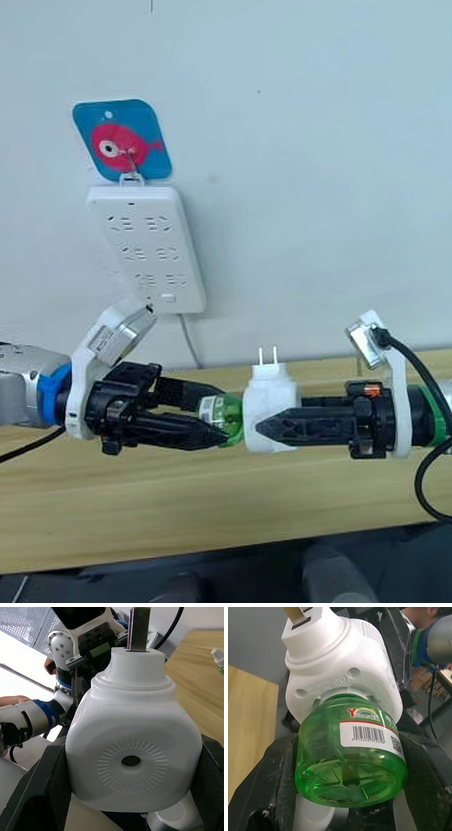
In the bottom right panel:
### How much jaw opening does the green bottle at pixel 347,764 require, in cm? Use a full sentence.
In reality, the green bottle at pixel 347,764 is 3.8cm wide.

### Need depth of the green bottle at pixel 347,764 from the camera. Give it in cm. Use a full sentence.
The camera sees the green bottle at pixel 347,764 at a depth of 7.1cm.

